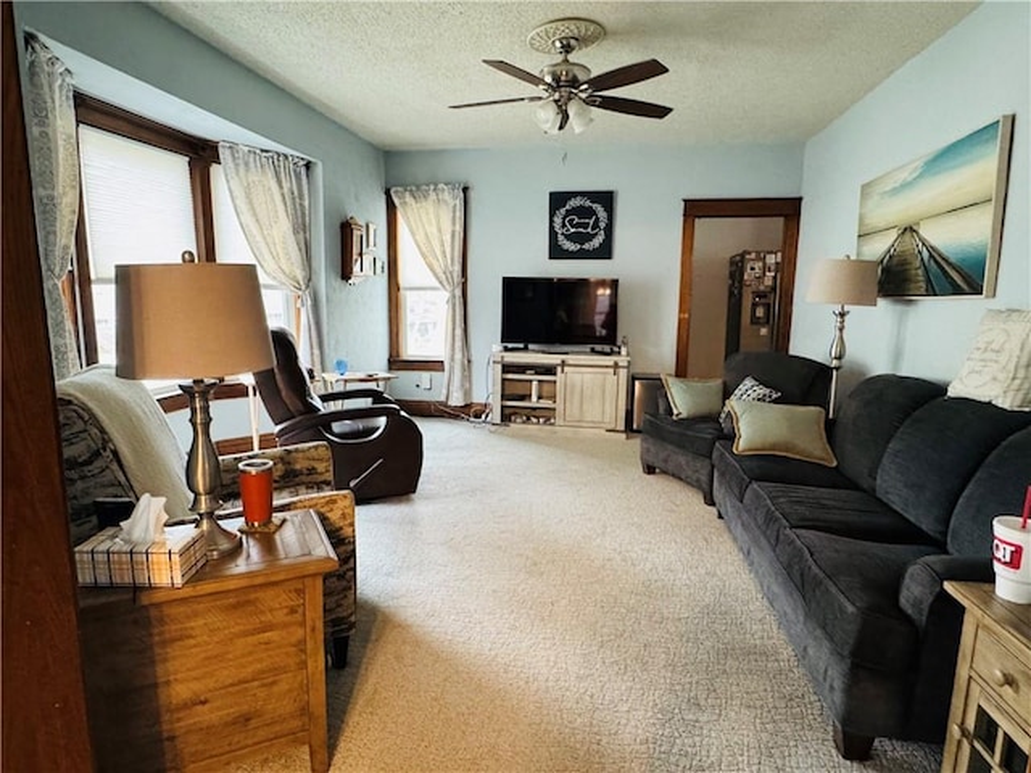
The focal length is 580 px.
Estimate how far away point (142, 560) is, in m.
1.318
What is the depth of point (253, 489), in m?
1.594
